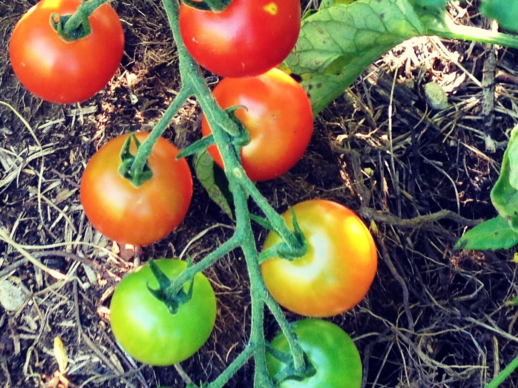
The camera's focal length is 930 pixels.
Estimate the distance that separates the yellow-orange tomato near (323,261) and pixel (331,75).
=> About 0.05 metres.
how far away is the yellow-orange tomato near (323,261) from the camera in this shot
=> About 0.22 metres.
How far does the camera sit from the green cherry tomato near (158,317)?
=> About 0.21 metres.
Please report the distance between the lens and pixel (331,75).
=> About 0.25 metres.
Looking at this photo, what's the depth of pixel (465,373)?
=> About 0.25 metres.
depth of pixel (452,110)
=> About 0.28 metres.
Along the viewing direction, how far away is pixel (440,123)?
=> About 0.27 metres.
